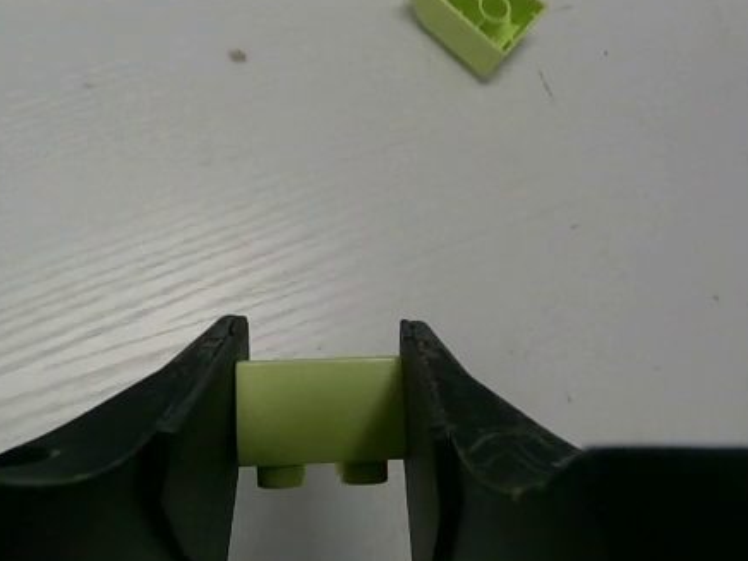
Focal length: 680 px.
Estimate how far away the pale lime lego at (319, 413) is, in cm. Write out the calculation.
True span: about 1.9 cm
Edges: (318, 358), (321, 463)
Apparent span = sqrt((321 - 318)^2 + (463 - 358)^2) = 105 px
Distance from the camera = focal length * true span / apparent span = 680 * 1.9 / 105 = 12.3 cm
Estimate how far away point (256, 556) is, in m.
0.214
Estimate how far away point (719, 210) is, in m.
0.280
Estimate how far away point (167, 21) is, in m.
0.244
